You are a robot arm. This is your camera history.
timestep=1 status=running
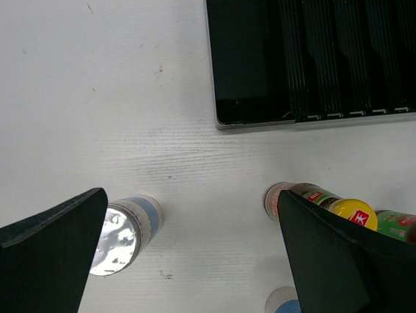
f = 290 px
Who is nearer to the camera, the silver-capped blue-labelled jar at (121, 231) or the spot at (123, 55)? the silver-capped blue-labelled jar at (121, 231)
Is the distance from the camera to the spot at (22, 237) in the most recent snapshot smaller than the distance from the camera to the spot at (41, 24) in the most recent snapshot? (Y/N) Y
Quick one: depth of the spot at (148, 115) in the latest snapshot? 390mm
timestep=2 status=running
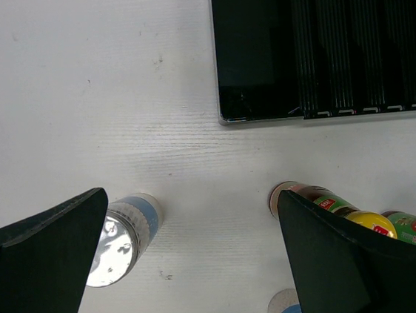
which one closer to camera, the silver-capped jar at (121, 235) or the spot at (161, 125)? the silver-capped jar at (121, 235)
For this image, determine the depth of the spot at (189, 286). 362mm
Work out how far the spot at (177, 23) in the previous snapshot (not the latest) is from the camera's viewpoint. 400mm
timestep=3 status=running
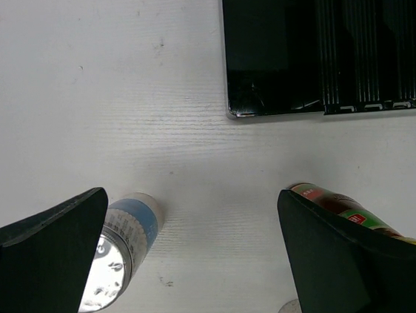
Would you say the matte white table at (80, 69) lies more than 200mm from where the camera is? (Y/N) Y
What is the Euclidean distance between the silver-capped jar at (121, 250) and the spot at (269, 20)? 258mm
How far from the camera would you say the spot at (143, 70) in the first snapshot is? 394mm
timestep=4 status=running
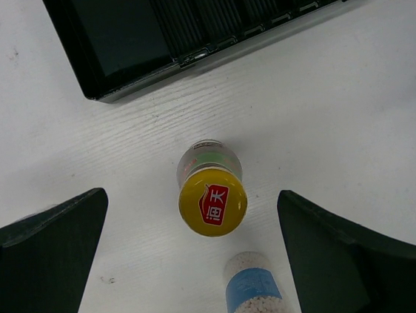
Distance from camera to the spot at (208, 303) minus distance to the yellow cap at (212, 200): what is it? 202mm
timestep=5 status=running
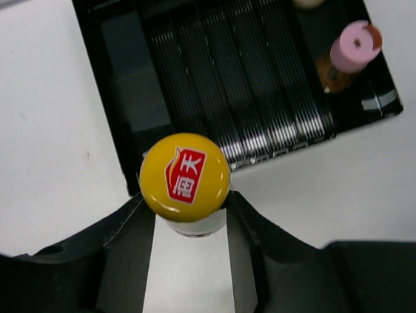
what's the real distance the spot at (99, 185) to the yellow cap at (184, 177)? 399mm
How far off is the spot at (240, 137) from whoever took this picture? 436mm
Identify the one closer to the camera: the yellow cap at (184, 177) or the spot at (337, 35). the yellow cap at (184, 177)
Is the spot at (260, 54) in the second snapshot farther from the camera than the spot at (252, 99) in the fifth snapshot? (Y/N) N
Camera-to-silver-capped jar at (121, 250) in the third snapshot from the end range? 188mm
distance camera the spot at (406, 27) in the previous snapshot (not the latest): 315mm
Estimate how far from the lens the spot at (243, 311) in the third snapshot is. 334mm
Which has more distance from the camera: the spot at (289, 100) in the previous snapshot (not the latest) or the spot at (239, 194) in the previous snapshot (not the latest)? the spot at (289, 100) in the previous snapshot (not the latest)
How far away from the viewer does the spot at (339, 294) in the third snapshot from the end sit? 83mm
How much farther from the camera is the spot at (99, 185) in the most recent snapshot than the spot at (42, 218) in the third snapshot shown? 363mm
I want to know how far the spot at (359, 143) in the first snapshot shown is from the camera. 391mm
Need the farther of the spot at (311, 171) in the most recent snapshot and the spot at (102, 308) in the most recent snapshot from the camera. the spot at (311, 171) in the most recent snapshot
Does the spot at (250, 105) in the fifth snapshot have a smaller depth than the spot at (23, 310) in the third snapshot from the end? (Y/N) N
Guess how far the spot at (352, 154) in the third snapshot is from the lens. 328mm
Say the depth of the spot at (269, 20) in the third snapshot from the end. 297mm
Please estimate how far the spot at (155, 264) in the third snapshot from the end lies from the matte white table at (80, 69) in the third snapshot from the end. 240mm
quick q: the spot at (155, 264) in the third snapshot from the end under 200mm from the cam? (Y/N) N
